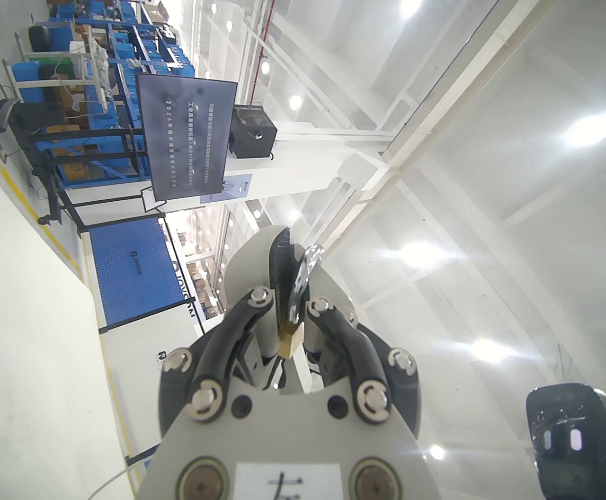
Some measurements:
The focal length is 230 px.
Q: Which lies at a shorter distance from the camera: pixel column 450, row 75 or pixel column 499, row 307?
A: Pixel column 450, row 75.
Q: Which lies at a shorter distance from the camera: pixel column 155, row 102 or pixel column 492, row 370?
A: Pixel column 155, row 102.
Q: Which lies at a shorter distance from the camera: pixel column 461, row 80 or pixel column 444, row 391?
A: Pixel column 461, row 80.
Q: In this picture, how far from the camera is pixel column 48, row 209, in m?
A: 1.77 m.
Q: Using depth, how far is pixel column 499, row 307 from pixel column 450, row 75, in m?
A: 2.51 m.
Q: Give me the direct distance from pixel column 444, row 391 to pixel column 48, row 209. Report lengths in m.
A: 5.39 m.
